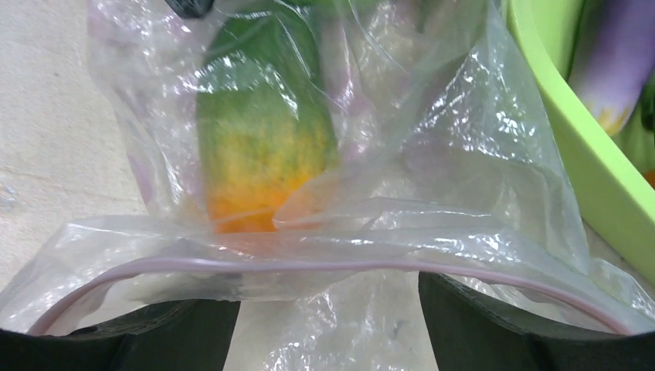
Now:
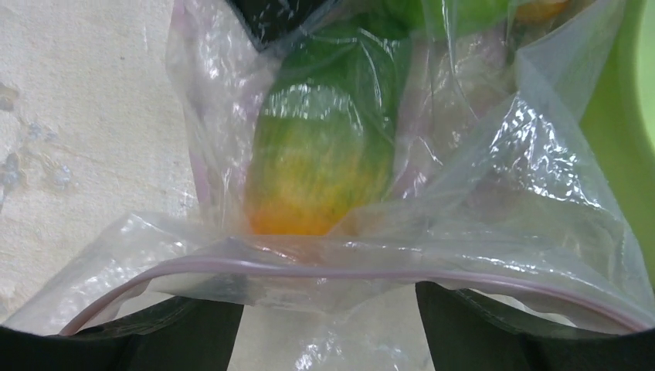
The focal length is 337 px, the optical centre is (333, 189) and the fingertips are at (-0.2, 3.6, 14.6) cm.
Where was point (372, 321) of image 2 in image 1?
[338, 299]
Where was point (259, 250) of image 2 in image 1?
[215, 250]
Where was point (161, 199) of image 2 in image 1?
[113, 206]
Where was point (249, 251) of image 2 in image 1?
[204, 250]
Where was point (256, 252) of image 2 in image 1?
[211, 251]
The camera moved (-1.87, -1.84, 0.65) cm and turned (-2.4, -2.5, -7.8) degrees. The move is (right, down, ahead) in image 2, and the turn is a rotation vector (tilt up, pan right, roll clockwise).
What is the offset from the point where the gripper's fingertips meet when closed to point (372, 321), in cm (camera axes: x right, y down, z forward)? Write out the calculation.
Match in image 1: (338, 299)
Lens distortion: small
Corrected for the turn = (338, 299) rotated by (2.4, 2.5, 7.8) degrees = (339, 284)
Shift in y = 284 - 321 = -37 px
Pixels from centre = 284 - 189 = 95 px
Depth = (focal length * move down - pixels from centre * move ahead) / shift = (337 * (-1.84) - 95 * 0.65) / (-37) = (-620.08 - 61.75) / (-37) = -681.83 / (-37) = 18.4 cm
Right of the camera = (x - centre x) * depth / focal length = (372 - 333) * 18.4 / 337 = 2.1 cm
Down from the camera = (y - centre y) * depth / focal length = (321 - 189) * 18.4 / 337 = 7.2 cm
Offset = (right, down, depth) - fingertips = (2.1, 7.2, 18.4) - (-0.2, 3.6, 14.6) = (2.3, 3.6, 3.8) cm
Between the fingers? no
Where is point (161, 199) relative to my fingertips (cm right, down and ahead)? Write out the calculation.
Match in image 1: (113, 206)
Lens distortion: small
Corrected for the turn = (113, 206) rotated by (2.4, 2.5, 7.8) degrees = (134, 163)
Shift in y = 163 - 199 = -36 px
Pixels from centre = 163 - 189 = -26 px
Depth = (focal length * move down - pixels from centre * move ahead) / shift = (337 * (-1.84) - (-26) * 0.65) / (-36) = (-620.08 - (-16.9)) / (-36) = -603.18 / (-36) = 16.8 cm
Right of the camera = (x - centre x) * depth / focal length = (161 - 333) * 16.8 / 337 = -8.6 cm
Down from the camera = (y - centre y) * depth / focal length = (199 - 189) * 16.8 / 337 = 0.5 cm
Offset = (right, down, depth) - fingertips = (-8.6, 0.5, 16.8) - (-0.2, 3.6, 14.6) = (-8.4, -3.1, 2.2) cm
Between the fingers? no
